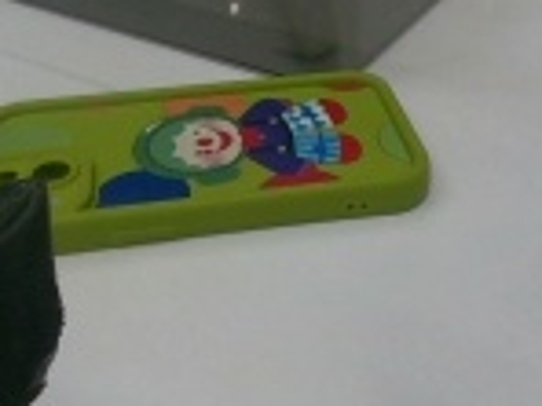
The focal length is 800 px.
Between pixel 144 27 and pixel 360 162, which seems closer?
pixel 360 162

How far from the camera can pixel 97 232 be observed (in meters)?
0.24

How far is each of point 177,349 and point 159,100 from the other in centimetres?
11.3

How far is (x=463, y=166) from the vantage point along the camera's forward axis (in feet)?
0.92

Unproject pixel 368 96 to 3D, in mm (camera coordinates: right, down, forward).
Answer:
(37, -40, 296)

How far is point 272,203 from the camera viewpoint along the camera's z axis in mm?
251

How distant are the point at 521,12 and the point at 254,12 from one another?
14.1cm

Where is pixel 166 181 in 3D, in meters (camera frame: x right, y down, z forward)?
(-0.033, -0.007, 0.258)

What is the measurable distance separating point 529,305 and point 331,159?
80 millimetres

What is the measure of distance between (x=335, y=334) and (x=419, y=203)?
0.06 meters

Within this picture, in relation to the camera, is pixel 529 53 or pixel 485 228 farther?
pixel 529 53

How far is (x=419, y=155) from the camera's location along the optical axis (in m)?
0.26

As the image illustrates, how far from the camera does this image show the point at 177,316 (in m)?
0.23

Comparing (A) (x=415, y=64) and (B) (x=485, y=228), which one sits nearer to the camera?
(B) (x=485, y=228)

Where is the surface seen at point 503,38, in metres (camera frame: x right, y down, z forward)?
(0.106, -0.075, 0.355)

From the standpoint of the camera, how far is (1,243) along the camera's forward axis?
7.9 cm

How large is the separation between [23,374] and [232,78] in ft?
0.84

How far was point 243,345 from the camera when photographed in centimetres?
21.7

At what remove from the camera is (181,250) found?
0.25 m

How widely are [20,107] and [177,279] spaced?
102 millimetres

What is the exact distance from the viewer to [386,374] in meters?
0.21
